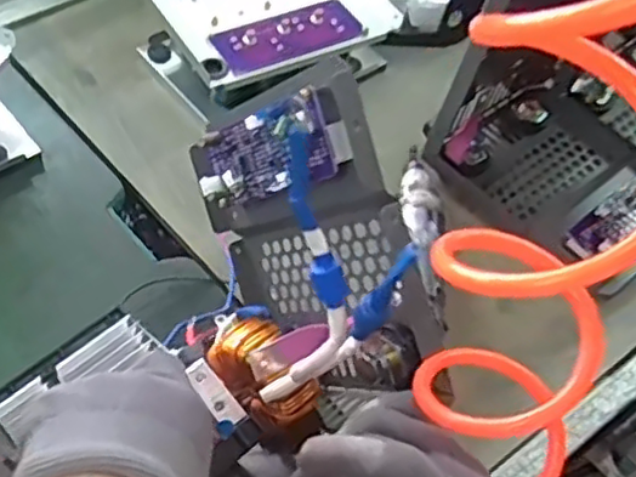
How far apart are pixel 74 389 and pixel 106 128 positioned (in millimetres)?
421

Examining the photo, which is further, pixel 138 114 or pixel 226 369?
pixel 138 114

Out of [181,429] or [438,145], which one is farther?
[438,145]

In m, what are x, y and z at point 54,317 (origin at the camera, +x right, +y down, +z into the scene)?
(-0.191, 0.056, 0.508)

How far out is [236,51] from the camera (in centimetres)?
64.9

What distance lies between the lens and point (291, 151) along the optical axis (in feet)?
1.365

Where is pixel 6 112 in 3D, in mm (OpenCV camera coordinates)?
(-272, -112, 617)

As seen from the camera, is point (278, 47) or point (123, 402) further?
point (278, 47)

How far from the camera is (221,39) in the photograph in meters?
0.656

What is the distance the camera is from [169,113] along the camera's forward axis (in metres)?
0.684

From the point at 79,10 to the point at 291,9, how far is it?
21.2 cm

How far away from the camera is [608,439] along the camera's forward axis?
57.5 centimetres

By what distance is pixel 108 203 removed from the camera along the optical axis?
1.922ft

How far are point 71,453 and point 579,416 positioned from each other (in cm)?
40.2

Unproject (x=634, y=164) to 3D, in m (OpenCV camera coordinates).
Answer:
(0.258, -0.059, 0.708)

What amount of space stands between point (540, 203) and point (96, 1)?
457mm

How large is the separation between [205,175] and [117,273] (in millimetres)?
120

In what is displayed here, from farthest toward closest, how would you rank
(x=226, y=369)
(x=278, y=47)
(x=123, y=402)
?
(x=278, y=47) > (x=226, y=369) > (x=123, y=402)

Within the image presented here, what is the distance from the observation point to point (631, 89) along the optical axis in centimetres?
28.0

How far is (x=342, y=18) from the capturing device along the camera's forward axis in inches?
27.38

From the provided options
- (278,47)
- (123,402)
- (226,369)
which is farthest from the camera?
(278,47)

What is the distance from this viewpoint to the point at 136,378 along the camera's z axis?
1.023 ft

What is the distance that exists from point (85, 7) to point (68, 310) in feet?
1.170
